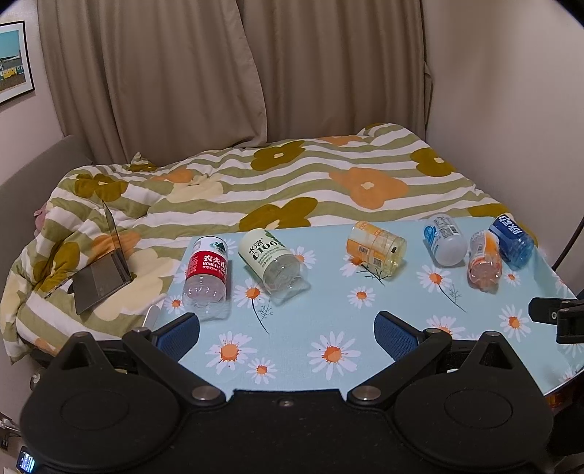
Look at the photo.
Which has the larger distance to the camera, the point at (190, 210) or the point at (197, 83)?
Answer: The point at (197, 83)
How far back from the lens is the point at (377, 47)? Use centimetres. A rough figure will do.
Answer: 113 centimeters
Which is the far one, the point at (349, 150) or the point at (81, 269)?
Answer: The point at (349, 150)
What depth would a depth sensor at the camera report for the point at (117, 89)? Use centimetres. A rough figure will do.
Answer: 113 centimeters
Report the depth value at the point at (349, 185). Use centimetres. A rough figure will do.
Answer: 92 centimeters
